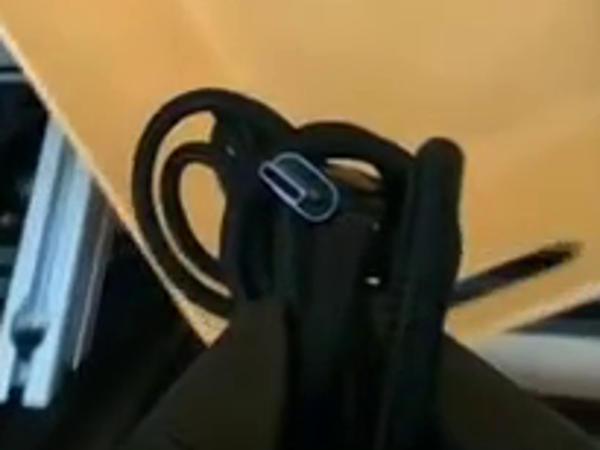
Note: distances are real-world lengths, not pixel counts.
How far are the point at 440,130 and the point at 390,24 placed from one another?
0.035 m

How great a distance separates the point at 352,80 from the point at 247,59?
34 mm

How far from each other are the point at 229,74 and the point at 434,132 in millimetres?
66

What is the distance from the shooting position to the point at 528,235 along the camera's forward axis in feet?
0.825

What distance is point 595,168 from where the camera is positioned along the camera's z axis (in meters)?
0.250

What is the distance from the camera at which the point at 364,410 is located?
3.50 inches

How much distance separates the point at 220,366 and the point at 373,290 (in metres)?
0.023

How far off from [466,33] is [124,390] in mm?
141

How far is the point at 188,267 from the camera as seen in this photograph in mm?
178

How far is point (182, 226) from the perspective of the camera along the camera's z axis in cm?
17.8

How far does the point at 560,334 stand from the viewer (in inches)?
11.83

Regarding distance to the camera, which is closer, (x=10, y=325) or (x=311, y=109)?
(x=10, y=325)

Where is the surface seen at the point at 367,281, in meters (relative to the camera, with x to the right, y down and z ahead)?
(0.007, 0.006, 0.104)

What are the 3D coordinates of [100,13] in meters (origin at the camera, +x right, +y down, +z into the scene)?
(-0.056, -0.060, 0.262)

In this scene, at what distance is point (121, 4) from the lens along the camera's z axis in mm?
270

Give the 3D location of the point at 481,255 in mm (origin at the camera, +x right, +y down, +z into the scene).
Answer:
(47, 8, 257)

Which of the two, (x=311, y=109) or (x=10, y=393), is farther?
(x=311, y=109)

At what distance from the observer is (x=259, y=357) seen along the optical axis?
8.9 centimetres

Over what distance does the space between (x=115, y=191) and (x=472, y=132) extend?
10.9 centimetres

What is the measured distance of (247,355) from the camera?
90 mm
